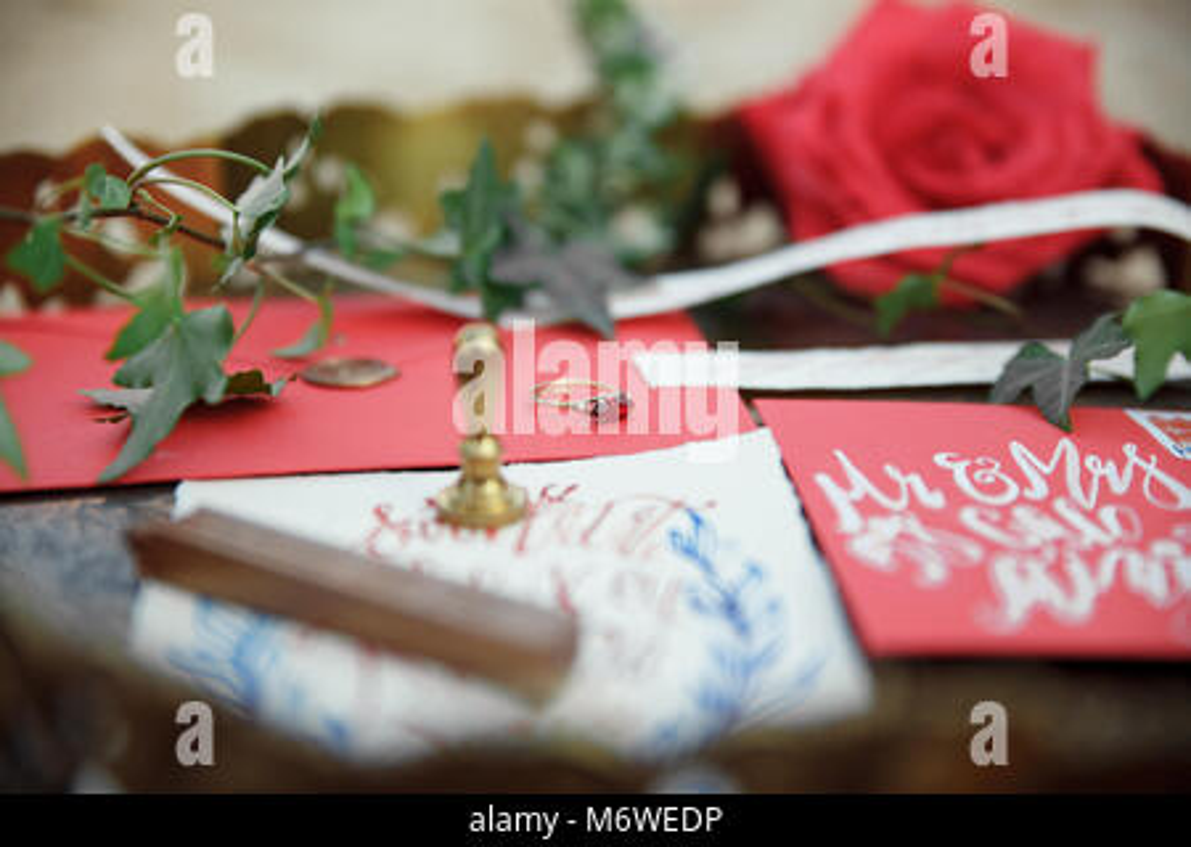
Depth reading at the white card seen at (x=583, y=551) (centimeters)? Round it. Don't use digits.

thirty-one centimetres

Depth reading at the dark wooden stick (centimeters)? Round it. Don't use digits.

twenty-eight centimetres

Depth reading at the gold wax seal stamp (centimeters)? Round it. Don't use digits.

thirty-two centimetres

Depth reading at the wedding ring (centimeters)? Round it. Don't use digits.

thirty-eight centimetres

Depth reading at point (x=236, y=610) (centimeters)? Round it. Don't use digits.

twenty-nine centimetres

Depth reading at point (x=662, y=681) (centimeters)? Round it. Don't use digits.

twenty-eight centimetres

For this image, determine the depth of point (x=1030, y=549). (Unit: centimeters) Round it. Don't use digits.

thirty-one centimetres

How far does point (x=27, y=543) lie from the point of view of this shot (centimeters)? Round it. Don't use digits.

thirty-one centimetres

